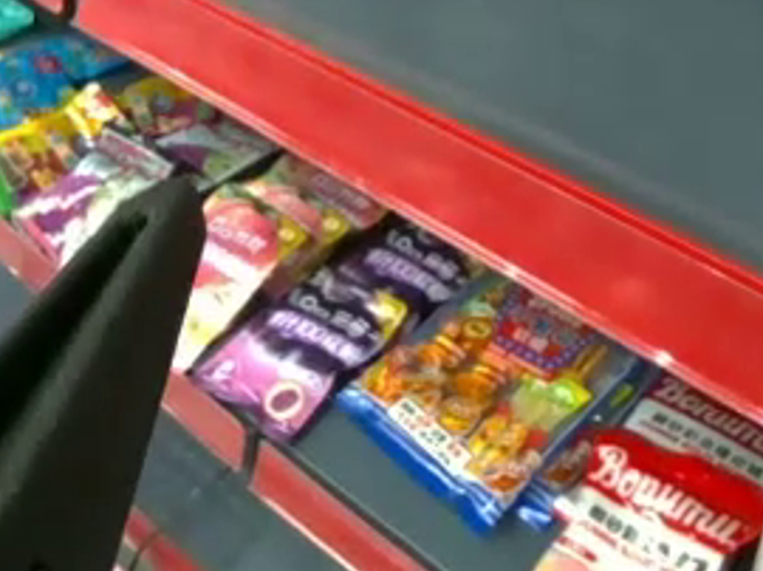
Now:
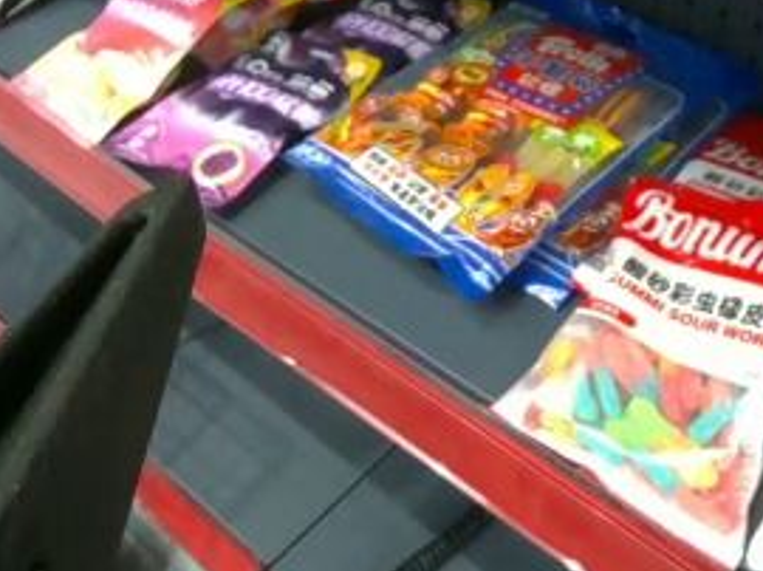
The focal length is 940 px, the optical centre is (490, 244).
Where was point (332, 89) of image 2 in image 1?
[368, 326]
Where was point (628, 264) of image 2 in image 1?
[592, 510]
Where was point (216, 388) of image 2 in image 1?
[254, 511]
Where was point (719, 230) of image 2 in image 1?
[658, 486]
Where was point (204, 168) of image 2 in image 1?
[273, 403]
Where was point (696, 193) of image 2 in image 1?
[644, 442]
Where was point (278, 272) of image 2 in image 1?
[334, 494]
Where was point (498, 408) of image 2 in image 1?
out of view
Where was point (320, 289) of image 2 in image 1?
[366, 511]
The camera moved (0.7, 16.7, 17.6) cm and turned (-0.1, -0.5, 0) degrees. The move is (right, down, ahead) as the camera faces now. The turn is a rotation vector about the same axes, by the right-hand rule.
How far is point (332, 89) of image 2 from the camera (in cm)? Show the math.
Same point in image 1: (368, 326)
Lens distortion: small
Corrected for the turn = (368, 326) rotated by (0.1, 0.5, 0) degrees = (376, 324)
Shift in y = 324 − 89 = 235 px
Pixels from centre = 324 − 244 = 80 px
Depth = (focal length × move down − pixels from centre × move ahead) / shift = (940 × 16.7 − 80 × 17.6) / 235 = (15698 − 1408) / 235 = 14290 / 235 = 60.8 cm
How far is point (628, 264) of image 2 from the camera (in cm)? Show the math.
Same point in image 1: (592, 510)
Lens distortion: small
Corrected for the turn = (592, 510) rotated by (0.1, 0.5, 0) degrees = (600, 508)
Shift in y = 508 − 264 = 244 px
Pixels from centre = 508 − 244 = 264 px
Depth = (focal length × move down − pixels from centre × move ahead) / shift = (940 × 16.7 − 264 × 17.6) / 244 = (15698 − 4646.4) / 244 = 11051.6 / 244 = 45.3 cm
